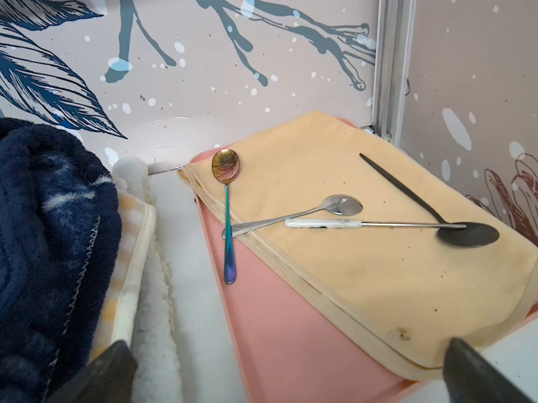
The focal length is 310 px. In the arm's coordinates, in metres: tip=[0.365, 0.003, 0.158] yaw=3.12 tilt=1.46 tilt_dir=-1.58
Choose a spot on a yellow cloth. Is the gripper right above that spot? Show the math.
Yellow cloth: pixel (366, 278)
Spot straight below the gripper: below the picture
Gap right in the picture ≈ 0.067 m
Gap up in the picture ≈ 0.141 m
Picture right, in the arm's axes = (cos(yaw), sin(yaw)) = (cos(3.12), sin(3.12)) = (-1.000, 0.022)
Picture up, in the arm's axes = (-sin(yaw), cos(yaw)) = (-0.022, -1.000)
Move = gap right × picture right + gap up × picture up = 0.067 × (-1.000, 0.022) + 0.141 × (-0.022, -1.000) = (-0.070, -0.140) m
Target = tip + move = (0.365, 0.003) + (-0.070, -0.140) = (0.295, -0.137) m
Length of the move = √((-0.070)² + (-0.140)²) = 0.157 m
Lined up (within 0.02 m)? 0.157 ≥ 0.02, so no
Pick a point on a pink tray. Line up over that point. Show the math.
Pink tray: pixel (295, 359)
Spot straight below the gripper: below the picture
Gap right in the picture ≈ -0.001 m
Gap up in the picture ≈ 0.076 m
Picture right, in the arm's axes = (cos(yaw), sin(yaw)) = (cos(3.12), sin(3.12)) = (-1.000, 0.022)
Picture up, in the arm's axes = (-sin(yaw), cos(yaw)) = (-0.022, -1.000)
Move = gap right × picture right + gap up × picture up = -0.001 × (-1.000, 0.022) + 0.076 × (-0.022, -1.000) = (-0.001, -0.076) m
Target = tip + move = (0.365, 0.003) + (-0.001, -0.076) = (0.364, -0.073) m
Length of the move = √((-0.001)² + (-0.076)²) = 0.076 m
Already lined up (within 0.02 m)? 0.076 ≥ 0.02, so no
